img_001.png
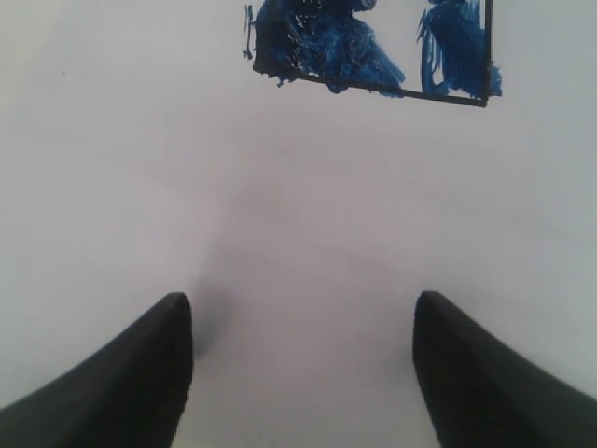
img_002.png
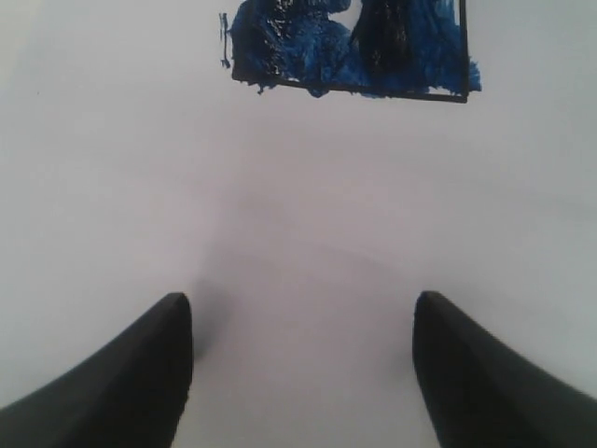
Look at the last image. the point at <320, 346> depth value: 128 mm
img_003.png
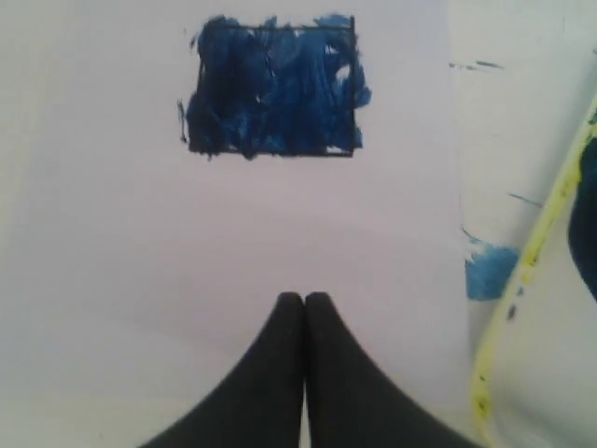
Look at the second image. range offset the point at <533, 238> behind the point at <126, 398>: 57 mm
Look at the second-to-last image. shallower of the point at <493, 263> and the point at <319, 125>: The point at <493, 263>
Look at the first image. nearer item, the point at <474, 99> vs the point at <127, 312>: The point at <127, 312>
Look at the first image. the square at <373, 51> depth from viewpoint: 161 mm
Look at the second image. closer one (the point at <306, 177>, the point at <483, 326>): The point at <483, 326>
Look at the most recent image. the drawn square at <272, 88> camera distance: 247 mm
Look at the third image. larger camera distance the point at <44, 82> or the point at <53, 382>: The point at <44, 82>
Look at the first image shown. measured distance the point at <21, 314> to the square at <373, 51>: 138 mm
